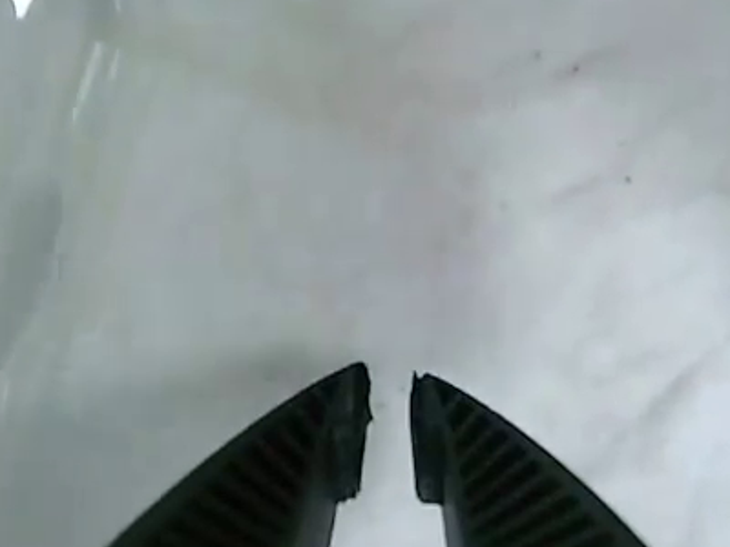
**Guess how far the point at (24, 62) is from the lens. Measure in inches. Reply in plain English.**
Somewhere near 5.7 inches.

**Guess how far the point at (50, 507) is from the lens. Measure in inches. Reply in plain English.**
Somewhere near 5.8 inches.

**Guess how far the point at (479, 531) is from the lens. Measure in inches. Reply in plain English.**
Somewhere near 3.9 inches.

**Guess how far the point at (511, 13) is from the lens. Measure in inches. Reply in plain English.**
Somewhere near 5.5 inches.

